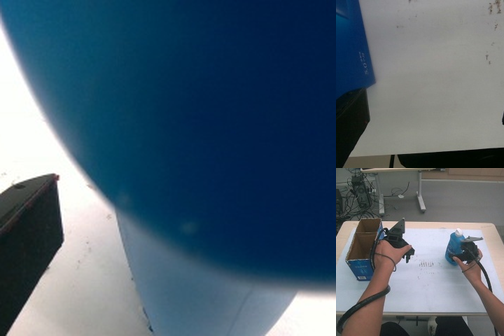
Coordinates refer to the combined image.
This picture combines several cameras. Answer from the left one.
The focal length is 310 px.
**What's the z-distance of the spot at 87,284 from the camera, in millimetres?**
About 153 mm

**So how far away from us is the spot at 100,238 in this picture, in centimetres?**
About 16.6 cm

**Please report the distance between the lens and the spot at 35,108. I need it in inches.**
About 8.7 in

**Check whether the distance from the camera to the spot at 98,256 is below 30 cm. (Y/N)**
Y

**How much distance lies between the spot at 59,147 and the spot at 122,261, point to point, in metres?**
About 0.089 m

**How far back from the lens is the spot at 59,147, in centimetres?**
About 20.2 cm

